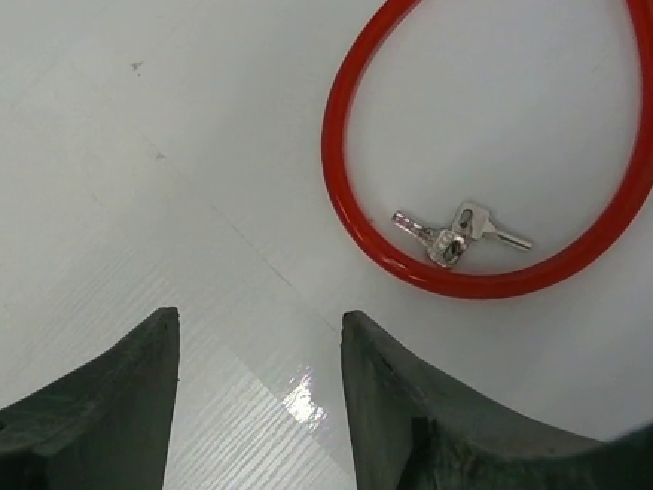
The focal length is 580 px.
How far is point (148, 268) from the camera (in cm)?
33.6
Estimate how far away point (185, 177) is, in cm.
33.9
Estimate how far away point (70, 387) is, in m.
0.093
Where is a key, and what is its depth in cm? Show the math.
Location: (473, 222)
Edges: (456, 213), (529, 250)
Size in the image = √((529 − 456)² + (250 − 213)²) = 82 px
Physical size ≈ 4.0 cm
Distance from the camera = focal length × physical size ÷ size in the image = 580 × 4.0 ÷ 82 = 28.3 cm
